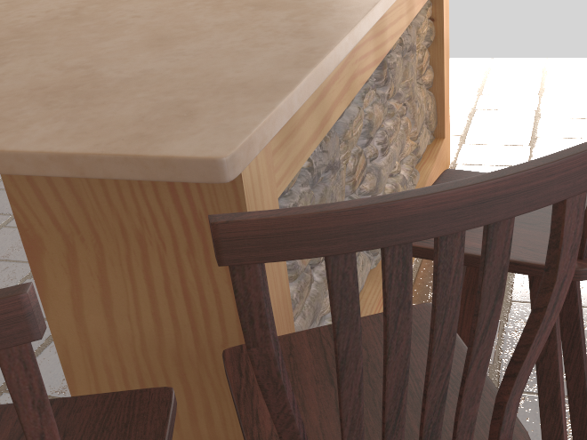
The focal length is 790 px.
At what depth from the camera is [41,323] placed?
689mm

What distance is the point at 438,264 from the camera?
2.61 ft

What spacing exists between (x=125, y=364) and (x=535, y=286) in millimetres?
926

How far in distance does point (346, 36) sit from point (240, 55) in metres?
0.22

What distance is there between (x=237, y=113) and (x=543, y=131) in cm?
345

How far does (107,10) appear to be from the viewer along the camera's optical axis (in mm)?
2001

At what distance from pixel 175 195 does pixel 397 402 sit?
762 millimetres

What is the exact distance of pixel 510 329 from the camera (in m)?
2.73

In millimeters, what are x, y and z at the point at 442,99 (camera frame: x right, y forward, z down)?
(707, 3743, -572)

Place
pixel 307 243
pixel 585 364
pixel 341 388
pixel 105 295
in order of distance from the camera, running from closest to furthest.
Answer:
1. pixel 307 243
2. pixel 341 388
3. pixel 105 295
4. pixel 585 364

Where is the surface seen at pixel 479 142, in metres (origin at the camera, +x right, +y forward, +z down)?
(1.01, 4.26, -0.42)

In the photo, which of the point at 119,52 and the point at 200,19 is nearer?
the point at 119,52

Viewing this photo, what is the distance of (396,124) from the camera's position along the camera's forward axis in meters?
2.97

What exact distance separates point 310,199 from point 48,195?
0.66m

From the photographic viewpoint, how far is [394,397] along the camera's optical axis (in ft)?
2.97

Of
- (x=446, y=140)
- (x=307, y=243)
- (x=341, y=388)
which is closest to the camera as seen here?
(x=307, y=243)

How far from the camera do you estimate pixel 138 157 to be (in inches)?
43.1

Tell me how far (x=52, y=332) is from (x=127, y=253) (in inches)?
13.3

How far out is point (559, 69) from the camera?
5234mm

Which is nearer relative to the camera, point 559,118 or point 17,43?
point 17,43

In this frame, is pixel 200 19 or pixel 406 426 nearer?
pixel 406 426

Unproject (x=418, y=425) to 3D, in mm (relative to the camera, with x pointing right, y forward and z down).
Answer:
(182, 1131, 300)

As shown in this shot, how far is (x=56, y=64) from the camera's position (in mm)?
1576
